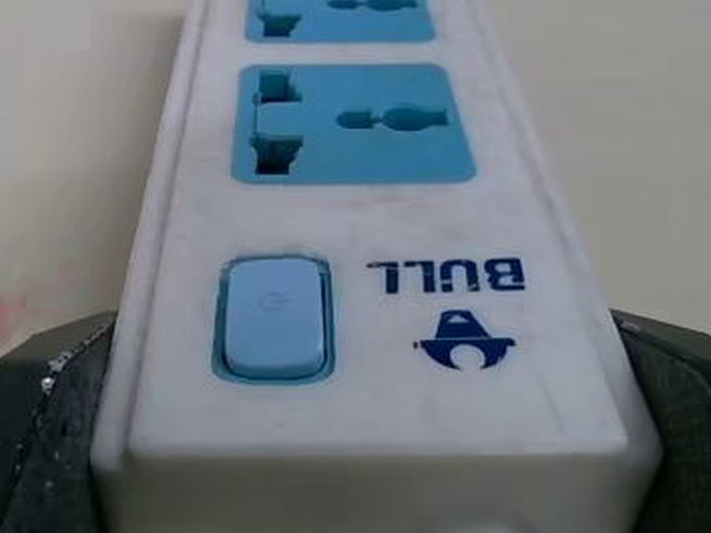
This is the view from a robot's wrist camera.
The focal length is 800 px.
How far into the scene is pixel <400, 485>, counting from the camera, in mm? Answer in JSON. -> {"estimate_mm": 79}
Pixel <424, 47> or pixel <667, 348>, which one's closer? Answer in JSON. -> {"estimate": "pixel <667, 348>"}
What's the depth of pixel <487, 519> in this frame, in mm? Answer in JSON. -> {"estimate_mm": 82}
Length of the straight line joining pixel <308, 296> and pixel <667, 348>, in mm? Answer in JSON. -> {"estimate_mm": 38}
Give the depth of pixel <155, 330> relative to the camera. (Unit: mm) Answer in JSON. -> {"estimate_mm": 86}
